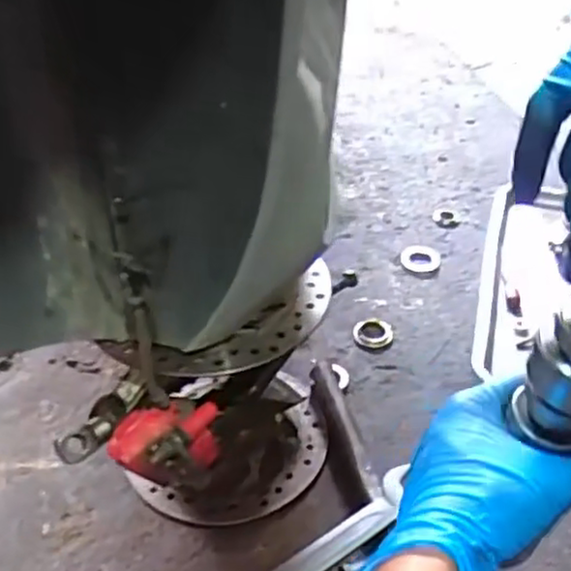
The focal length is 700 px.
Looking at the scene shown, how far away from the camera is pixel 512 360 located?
0.840 metres

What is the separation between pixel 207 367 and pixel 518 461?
30.3cm

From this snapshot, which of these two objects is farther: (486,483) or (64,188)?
(64,188)

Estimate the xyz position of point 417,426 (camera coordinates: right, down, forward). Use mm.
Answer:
(150, 160, 776)

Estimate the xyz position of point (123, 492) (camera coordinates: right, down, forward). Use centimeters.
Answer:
(-16.1, 20.9, 71.8)

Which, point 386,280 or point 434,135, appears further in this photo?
point 434,135

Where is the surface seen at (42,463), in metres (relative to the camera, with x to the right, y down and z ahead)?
(-0.248, 0.185, 0.751)

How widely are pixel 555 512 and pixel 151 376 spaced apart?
0.352 meters

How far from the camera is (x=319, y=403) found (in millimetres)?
810

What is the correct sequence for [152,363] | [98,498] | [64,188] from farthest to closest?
[98,498] > [152,363] > [64,188]

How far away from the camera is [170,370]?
1.850ft

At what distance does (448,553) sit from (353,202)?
35.16 inches

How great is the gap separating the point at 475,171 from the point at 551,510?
98.0cm

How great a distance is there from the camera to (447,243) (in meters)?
1.038

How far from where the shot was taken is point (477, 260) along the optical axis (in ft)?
3.293

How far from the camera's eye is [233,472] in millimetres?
722

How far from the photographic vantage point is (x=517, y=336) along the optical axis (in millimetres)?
875

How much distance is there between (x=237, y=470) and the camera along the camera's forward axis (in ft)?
2.372

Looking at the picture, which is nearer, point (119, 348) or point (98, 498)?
point (119, 348)

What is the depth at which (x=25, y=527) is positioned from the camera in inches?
27.26

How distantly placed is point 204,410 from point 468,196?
2.343 feet

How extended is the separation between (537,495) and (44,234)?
38.6 centimetres

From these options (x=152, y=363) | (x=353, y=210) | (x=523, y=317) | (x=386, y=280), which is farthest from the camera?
(x=353, y=210)
